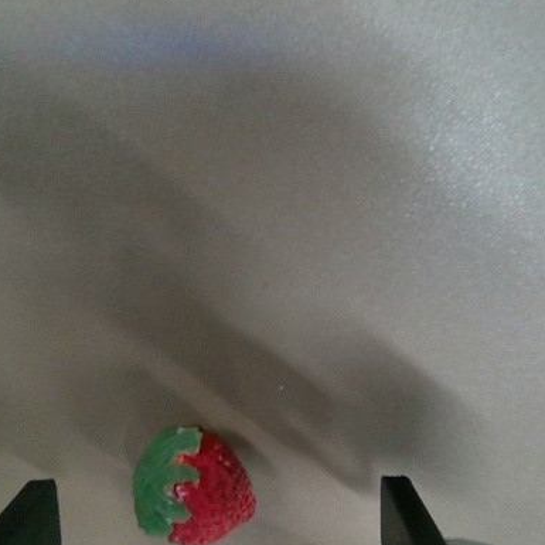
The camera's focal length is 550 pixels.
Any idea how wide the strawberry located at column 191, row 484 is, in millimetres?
31
